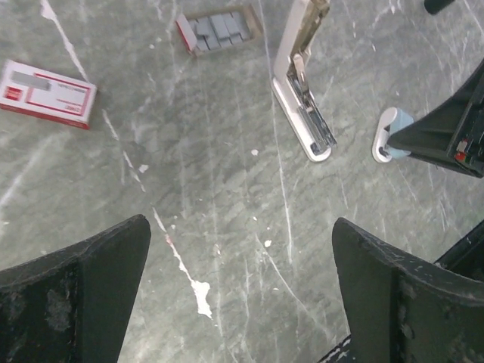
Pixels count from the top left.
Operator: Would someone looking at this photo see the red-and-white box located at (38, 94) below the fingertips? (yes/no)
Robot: No.
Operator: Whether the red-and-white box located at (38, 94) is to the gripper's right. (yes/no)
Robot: no
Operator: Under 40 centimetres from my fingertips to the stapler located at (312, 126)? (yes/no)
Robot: yes
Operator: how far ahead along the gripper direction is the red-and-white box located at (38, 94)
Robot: 14.2 centimetres along the approach axis.
